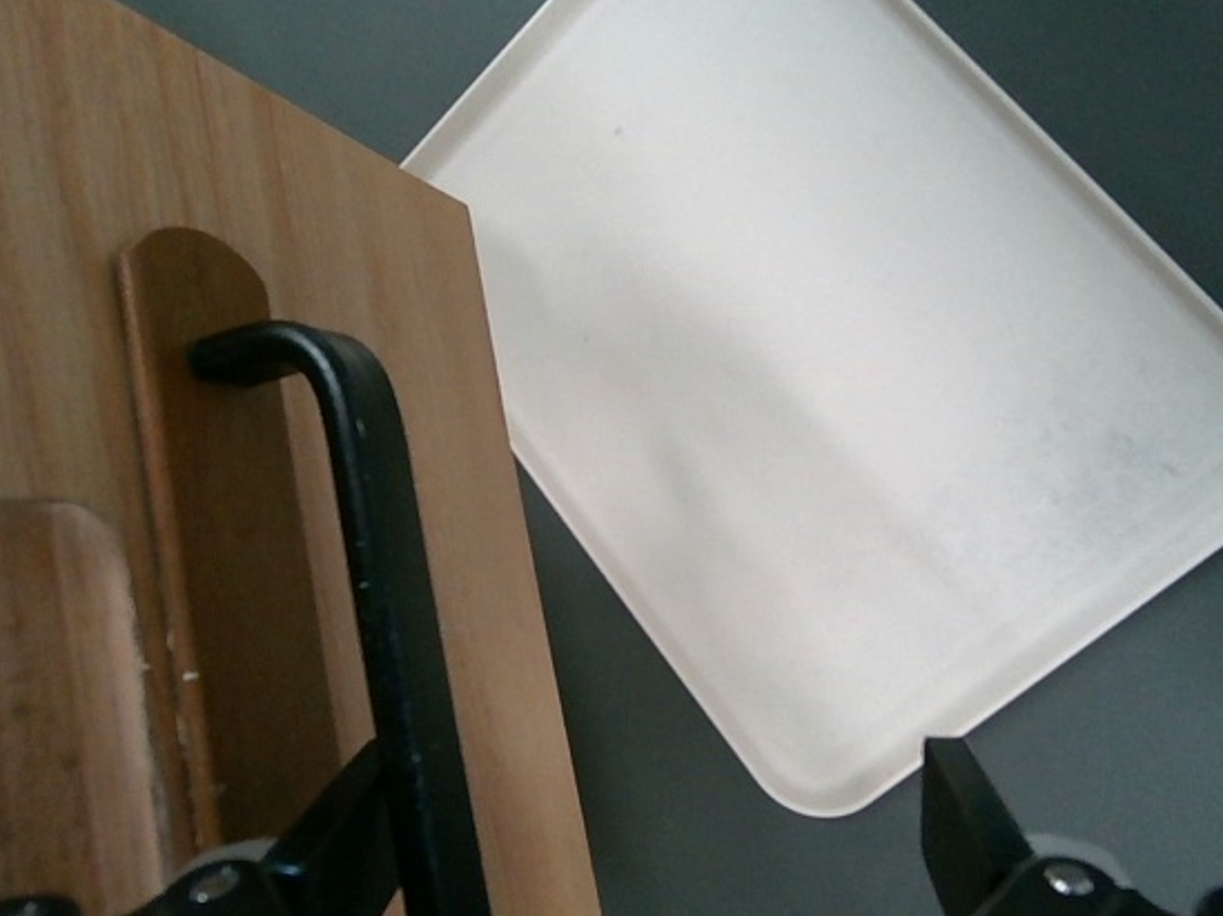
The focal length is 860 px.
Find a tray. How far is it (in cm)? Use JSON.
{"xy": [878, 413], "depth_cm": 37.4}
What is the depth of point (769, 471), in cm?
38.8
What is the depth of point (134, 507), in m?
0.135
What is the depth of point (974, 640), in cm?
36.0
